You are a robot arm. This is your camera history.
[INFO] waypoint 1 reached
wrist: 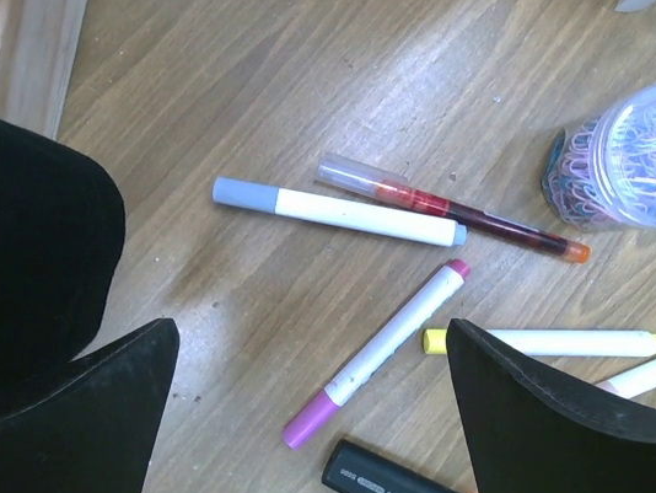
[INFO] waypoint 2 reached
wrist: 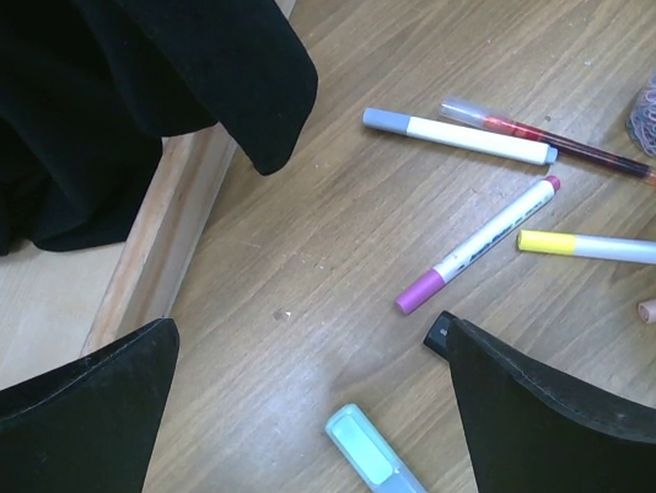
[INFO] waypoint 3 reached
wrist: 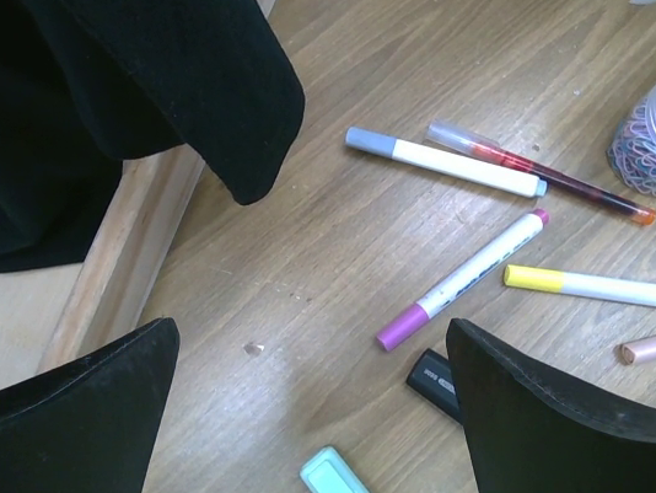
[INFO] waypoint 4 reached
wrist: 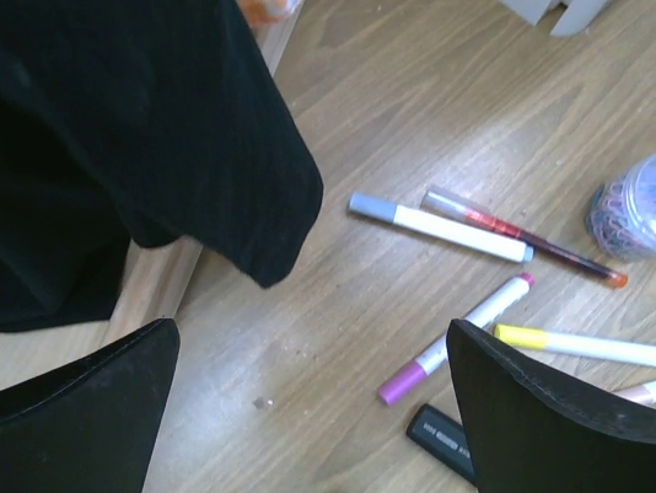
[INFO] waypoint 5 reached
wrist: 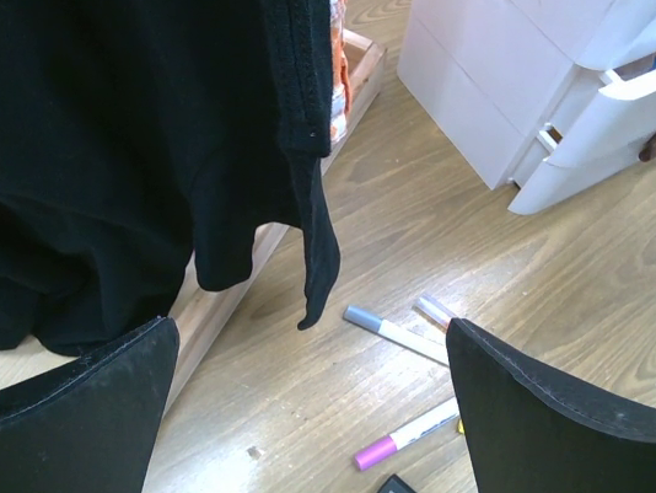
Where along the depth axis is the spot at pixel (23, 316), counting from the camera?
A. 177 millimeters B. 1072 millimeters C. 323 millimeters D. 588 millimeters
C
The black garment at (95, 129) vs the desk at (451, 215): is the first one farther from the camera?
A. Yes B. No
B
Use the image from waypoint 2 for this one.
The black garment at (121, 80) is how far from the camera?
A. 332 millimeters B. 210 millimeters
B
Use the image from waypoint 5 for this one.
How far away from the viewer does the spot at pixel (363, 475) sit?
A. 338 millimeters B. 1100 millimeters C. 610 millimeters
A
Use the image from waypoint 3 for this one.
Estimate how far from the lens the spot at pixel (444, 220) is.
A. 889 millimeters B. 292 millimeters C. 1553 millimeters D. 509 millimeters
B
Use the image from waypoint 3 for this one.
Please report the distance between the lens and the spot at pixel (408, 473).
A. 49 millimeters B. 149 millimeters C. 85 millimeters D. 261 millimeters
D
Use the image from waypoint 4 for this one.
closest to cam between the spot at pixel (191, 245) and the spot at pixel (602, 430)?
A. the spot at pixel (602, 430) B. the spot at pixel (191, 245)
A
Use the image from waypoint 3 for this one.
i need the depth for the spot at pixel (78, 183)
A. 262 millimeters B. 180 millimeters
A
